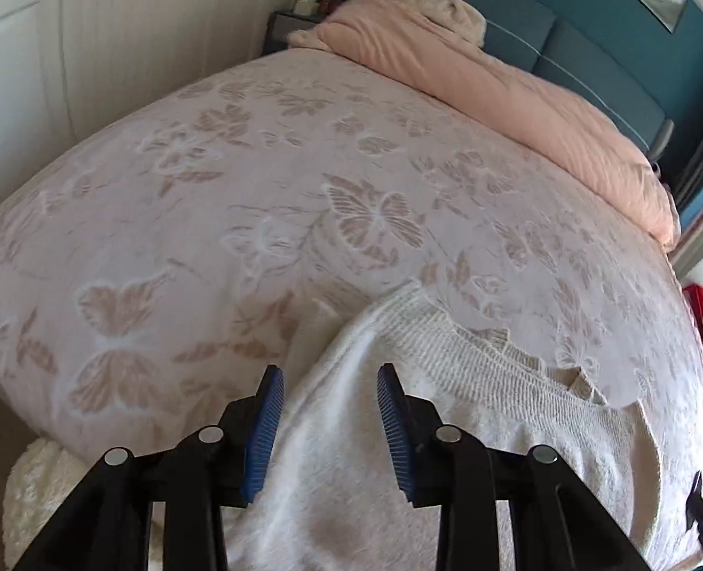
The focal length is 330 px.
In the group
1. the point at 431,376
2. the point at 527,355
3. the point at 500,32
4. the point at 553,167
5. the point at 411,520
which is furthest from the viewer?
the point at 500,32

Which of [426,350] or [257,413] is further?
[426,350]

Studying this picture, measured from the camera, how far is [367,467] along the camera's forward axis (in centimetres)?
21.5

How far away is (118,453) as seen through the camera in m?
0.060

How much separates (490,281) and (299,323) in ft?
0.831

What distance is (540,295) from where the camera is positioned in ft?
1.363

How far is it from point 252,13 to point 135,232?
1603 millimetres

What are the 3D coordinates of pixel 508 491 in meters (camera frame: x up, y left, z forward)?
(-0.052, -0.041, 0.065)

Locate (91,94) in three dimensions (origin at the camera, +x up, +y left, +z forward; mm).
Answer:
(607, 796, 649)

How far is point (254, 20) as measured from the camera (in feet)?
3.947

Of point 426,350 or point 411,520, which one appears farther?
point 426,350

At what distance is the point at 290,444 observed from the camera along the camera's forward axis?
20.2 centimetres

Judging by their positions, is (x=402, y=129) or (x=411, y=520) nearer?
(x=411, y=520)

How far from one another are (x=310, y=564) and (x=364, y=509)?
58mm

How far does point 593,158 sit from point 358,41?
2.884ft

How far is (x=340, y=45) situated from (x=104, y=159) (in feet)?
2.505

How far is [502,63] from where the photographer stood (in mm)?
980

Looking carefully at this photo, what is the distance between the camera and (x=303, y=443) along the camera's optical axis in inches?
8.12

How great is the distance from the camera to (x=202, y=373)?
21.4cm

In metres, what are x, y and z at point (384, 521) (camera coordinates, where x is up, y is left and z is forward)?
(-0.172, -0.027, 0.194)

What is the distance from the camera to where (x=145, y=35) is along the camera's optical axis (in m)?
0.707

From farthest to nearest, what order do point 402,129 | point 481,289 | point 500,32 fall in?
point 500,32 > point 402,129 > point 481,289

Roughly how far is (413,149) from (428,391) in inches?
17.05
